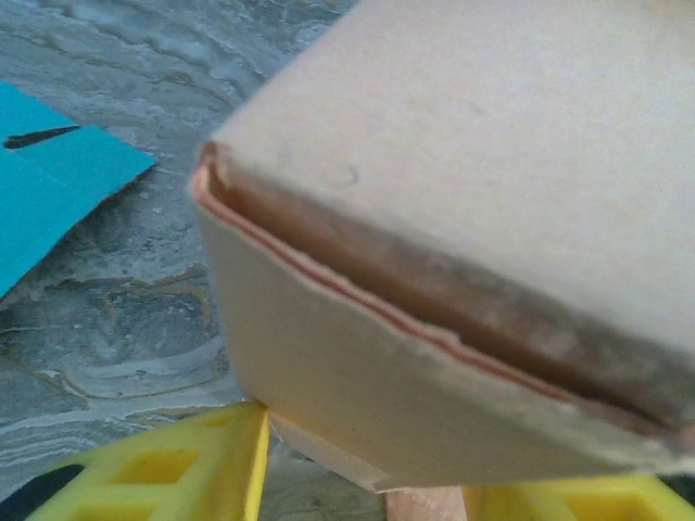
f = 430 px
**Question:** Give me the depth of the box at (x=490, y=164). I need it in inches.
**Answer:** 1.4

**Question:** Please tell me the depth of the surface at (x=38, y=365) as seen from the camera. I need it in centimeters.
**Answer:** 10.8

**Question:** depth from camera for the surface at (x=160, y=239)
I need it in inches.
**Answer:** 5.2

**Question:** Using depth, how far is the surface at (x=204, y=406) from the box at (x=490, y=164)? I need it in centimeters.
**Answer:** 10.4

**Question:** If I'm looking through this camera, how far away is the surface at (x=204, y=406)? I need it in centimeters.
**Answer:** 11.4

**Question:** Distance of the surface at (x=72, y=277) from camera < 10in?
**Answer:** yes

